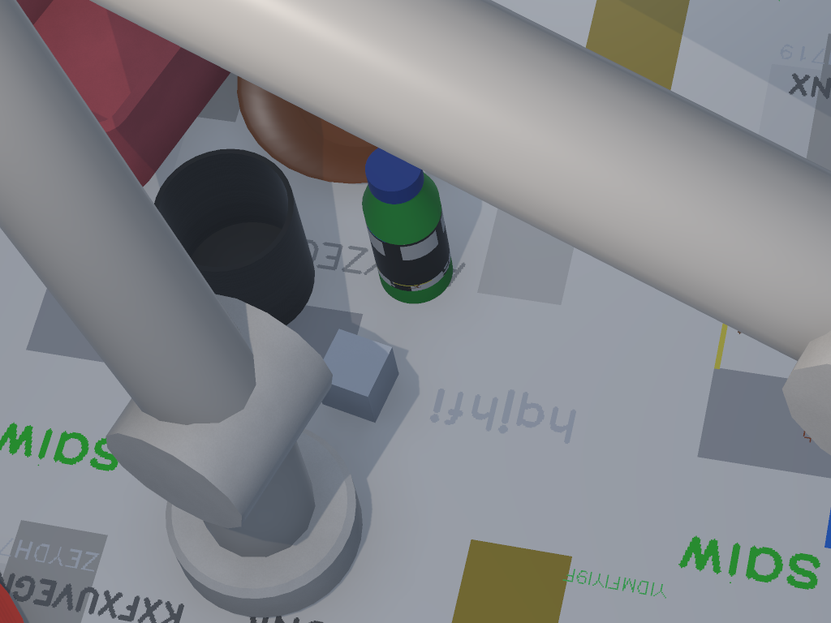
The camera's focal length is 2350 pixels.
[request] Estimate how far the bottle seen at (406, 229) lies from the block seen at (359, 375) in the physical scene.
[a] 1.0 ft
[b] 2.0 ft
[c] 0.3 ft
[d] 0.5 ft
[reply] c
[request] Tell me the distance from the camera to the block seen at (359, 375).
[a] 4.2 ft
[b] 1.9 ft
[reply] a
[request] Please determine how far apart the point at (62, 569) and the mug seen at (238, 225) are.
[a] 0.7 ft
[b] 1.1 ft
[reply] a
